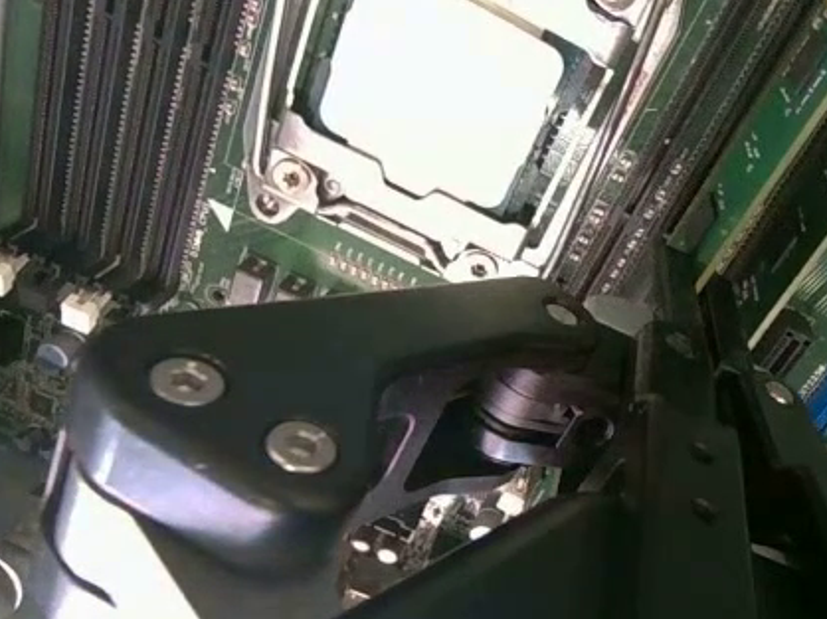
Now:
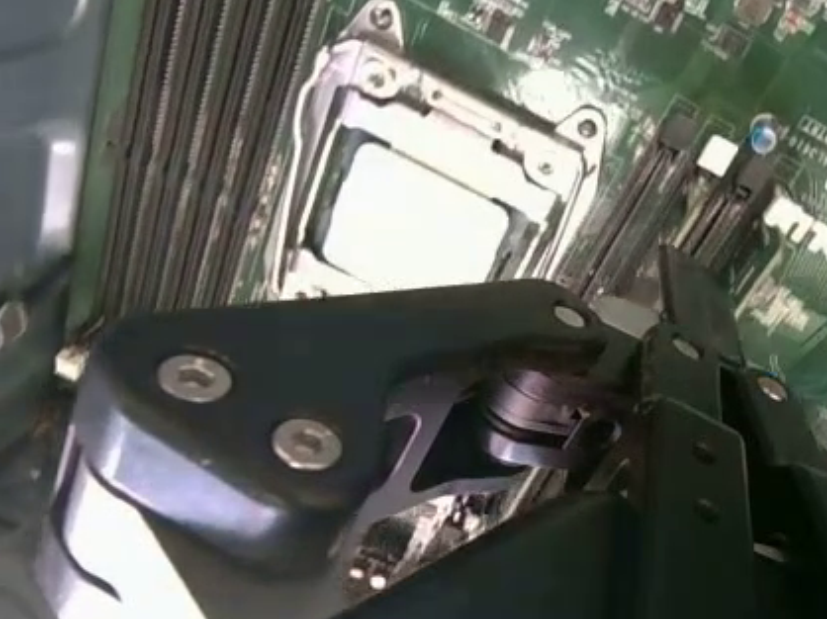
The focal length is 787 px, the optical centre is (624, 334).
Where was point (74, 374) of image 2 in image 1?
out of view
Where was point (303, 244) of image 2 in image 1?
[293, 108]
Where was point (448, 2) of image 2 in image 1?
out of view
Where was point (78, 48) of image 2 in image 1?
out of view
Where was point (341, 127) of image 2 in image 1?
out of view
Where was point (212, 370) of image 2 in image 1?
on the gripper
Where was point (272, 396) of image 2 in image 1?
on the gripper
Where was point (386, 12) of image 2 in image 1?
out of view
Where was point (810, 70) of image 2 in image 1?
out of view
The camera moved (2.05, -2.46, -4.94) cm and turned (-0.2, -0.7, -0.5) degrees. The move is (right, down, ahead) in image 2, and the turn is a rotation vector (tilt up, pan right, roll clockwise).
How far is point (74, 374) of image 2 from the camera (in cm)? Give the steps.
Same point in image 1: out of view, so can't triangulate
Depth by eye ≈ 23.2 cm
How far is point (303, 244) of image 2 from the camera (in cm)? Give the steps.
Same point in image 1: (293, 108)
Lens distortion: small
Corrected for the turn = (293, 108) rotated by (0.2, 0.7, 0.5) degrees = (306, 103)
Parallax in y = 103 - 244 = -141 px
Pixels from centre = 103 - 334 = -231 px
Depth = (focal length × move down - pixels from centre × move ahead) / parallax = (787 × (-2.46) - (-231) × (-4.94)) / (-141) = (-1936.02 - 1141.14) / (-141) = -3077.16 / (-141) = 21.8 cm
